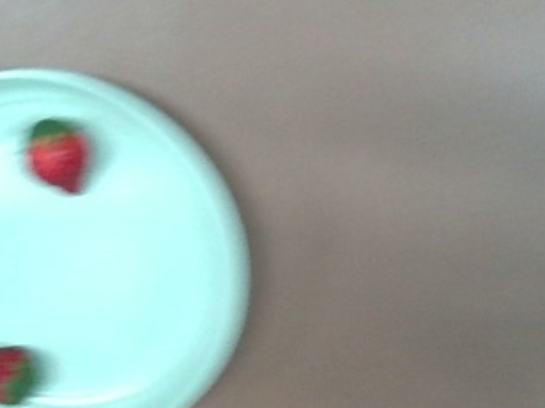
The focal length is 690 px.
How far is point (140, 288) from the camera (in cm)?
36.4
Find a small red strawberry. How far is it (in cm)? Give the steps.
Location: (59, 145)
Edges: (27, 148), (88, 162)
Size in pixels = √((88 - 27)² + (162 - 148)²) = 63 px
True size ≈ 2.9 cm
Depth = focal length × true size / size in pixels = 690 × 2.9 / 63 = 31.8 cm
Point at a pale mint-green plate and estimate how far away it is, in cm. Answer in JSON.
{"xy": [122, 278], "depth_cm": 36.2}
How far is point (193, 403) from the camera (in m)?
0.392
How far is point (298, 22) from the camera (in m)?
0.321
